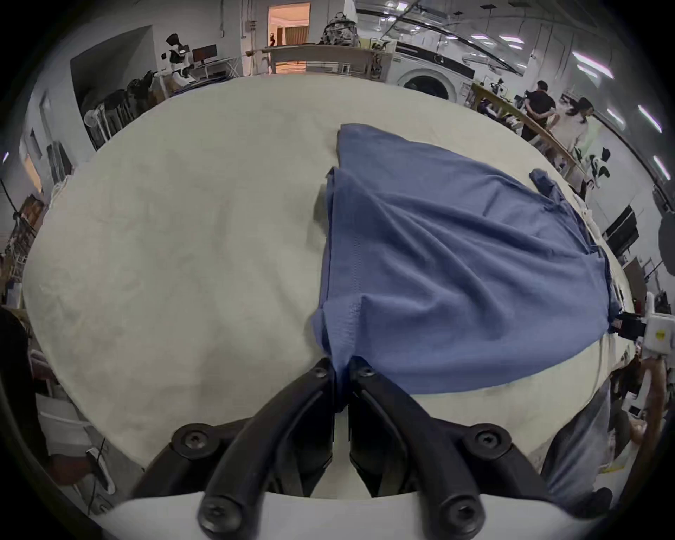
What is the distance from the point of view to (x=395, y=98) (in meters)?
0.388
